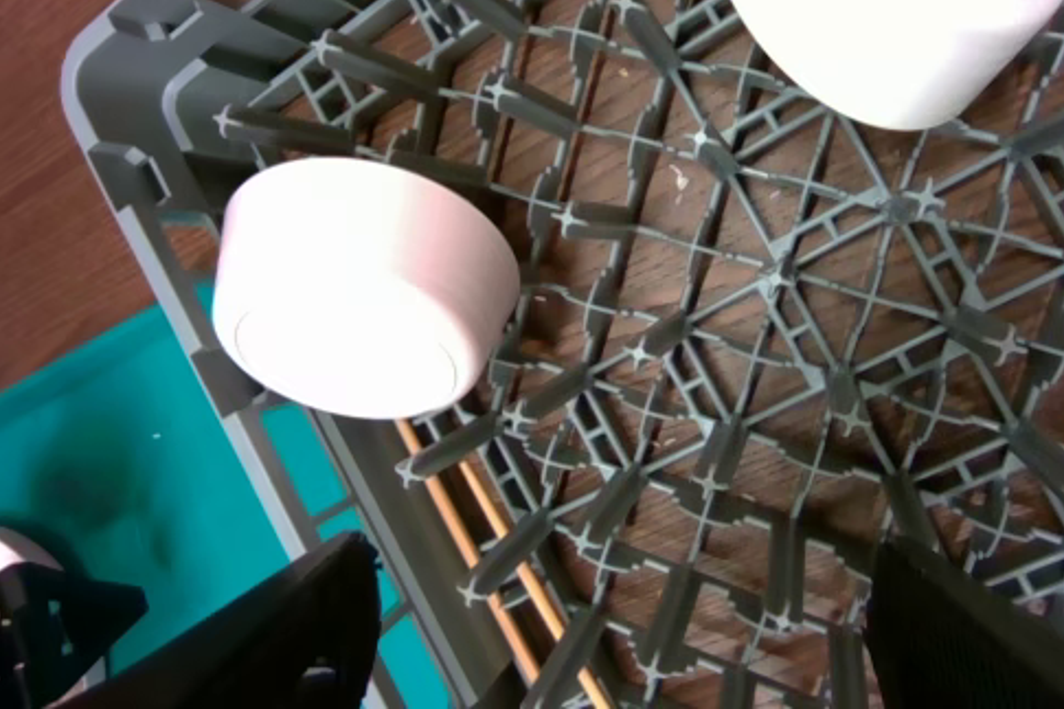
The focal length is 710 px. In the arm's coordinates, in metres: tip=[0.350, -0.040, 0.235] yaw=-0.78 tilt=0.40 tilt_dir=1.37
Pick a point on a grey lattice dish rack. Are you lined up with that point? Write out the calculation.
Grey lattice dish rack: at (755, 400)
Spot straight below the gripper: (741, 341)
Gap right in the picture ≈ 0.007 m
Gap up in the picture ≈ -0.027 m
Picture right, in the arm's axes = (cos(yaw), sin(yaw)) = (cos(-0.78), sin(-0.78)) = (0.711, -0.703)
Picture up, in the arm's axes = (-sin(yaw), cos(yaw)) = (0.703, 0.711)
Move = gap right × picture right + gap up × picture up = 0.007 × (0.711, -0.703) + (-0.027) × (0.703, 0.711) = (-0.014, -0.024) m
New position = tip + move = (0.350, -0.040) + (-0.014, -0.024) = (0.336, -0.064) m
Distance to move = √((-0.014)² + (-0.024)²) = 0.028 m
Lined up (within 0.02 m)? 0.028 ≥ 0.02, so no
